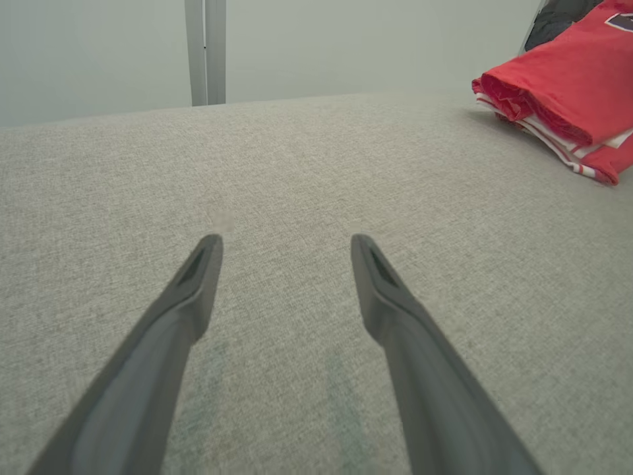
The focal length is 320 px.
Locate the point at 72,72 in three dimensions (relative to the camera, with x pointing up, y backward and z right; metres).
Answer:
(0.271, -0.462, -0.396)

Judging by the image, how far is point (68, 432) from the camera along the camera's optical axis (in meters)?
0.05

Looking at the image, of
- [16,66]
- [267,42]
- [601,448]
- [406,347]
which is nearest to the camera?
[406,347]

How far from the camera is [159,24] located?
1.647 ft

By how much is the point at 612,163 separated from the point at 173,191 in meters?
0.40

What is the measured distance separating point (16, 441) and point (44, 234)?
9.8cm

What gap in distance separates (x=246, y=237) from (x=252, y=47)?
0.60 meters

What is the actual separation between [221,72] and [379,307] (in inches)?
26.50

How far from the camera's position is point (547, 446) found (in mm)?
133

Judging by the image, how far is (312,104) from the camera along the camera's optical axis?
384 millimetres

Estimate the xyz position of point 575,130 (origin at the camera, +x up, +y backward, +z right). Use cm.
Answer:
(10.4, -32.9, 24.9)

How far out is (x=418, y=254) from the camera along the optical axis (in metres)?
0.19

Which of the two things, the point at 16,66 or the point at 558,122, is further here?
the point at 16,66

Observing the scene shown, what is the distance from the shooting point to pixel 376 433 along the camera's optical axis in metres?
0.12

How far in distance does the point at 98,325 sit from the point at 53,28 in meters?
0.56

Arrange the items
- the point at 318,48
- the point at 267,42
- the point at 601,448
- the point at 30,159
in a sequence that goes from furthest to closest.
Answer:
the point at 318,48 > the point at 267,42 > the point at 30,159 > the point at 601,448

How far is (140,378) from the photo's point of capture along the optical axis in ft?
0.19

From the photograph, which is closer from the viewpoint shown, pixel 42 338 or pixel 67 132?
pixel 42 338

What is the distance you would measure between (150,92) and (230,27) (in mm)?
196

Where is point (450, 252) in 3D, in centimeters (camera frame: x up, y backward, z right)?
(-0.9, -20.0, 7.8)

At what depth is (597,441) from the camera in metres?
0.14

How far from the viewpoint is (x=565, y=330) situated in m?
0.18

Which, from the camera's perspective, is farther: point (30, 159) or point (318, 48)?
point (318, 48)
